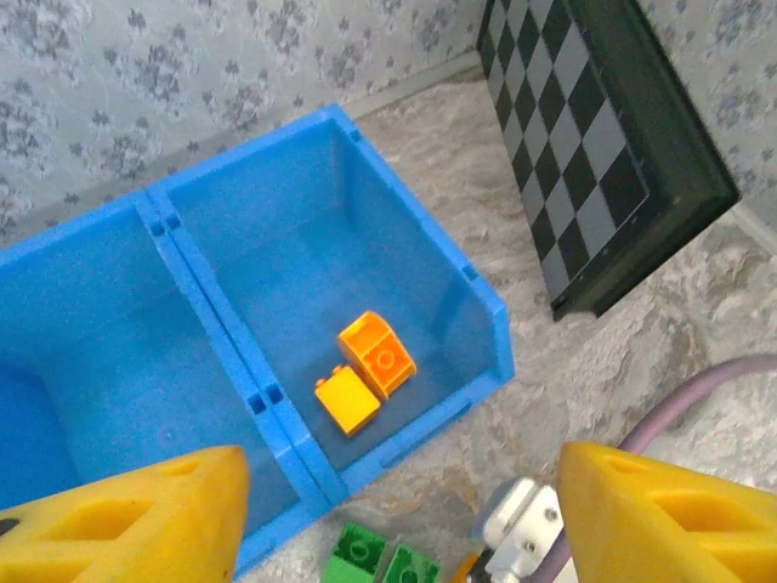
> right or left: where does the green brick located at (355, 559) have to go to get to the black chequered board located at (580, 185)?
right
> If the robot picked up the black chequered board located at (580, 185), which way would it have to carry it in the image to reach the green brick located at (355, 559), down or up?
down
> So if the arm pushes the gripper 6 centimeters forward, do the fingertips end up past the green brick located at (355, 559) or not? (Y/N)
N
